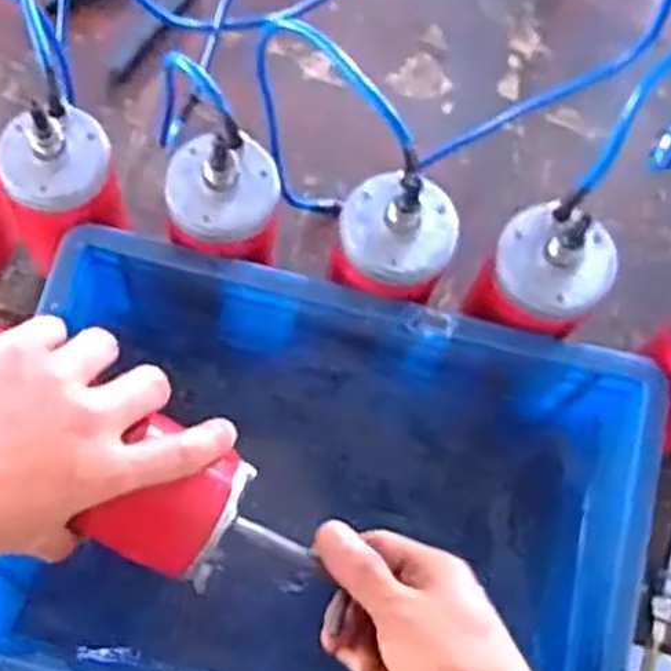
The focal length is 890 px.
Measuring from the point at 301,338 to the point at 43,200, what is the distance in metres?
0.195

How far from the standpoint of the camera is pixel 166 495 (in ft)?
1.484

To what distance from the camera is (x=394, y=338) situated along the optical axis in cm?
59.9

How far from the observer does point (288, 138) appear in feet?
2.605

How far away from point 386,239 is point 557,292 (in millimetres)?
111

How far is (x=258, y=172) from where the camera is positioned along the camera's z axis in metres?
0.590

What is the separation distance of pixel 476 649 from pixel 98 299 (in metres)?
0.341

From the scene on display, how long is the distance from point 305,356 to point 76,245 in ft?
0.566

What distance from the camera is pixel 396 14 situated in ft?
2.825

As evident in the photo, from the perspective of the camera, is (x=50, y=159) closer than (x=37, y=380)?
No

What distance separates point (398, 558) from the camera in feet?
1.623

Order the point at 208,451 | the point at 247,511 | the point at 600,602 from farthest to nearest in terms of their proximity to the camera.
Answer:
the point at 247,511 → the point at 600,602 → the point at 208,451

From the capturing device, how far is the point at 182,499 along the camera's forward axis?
0.454 meters

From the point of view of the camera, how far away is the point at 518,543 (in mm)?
632

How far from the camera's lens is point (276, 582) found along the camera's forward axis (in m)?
0.569

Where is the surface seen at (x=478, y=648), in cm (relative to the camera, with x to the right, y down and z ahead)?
(7.2, 15.6, 44.1)

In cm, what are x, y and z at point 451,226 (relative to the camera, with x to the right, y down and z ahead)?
(7.1, -6.7, 59.4)

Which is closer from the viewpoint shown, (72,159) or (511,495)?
(72,159)

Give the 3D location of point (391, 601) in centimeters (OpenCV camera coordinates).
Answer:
(3.0, 13.8, 45.6)

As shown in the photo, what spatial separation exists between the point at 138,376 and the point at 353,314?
19.6 cm

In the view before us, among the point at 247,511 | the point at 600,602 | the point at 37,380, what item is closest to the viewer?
the point at 37,380

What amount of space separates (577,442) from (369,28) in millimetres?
429

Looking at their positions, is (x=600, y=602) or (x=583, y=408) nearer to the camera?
(x=600, y=602)
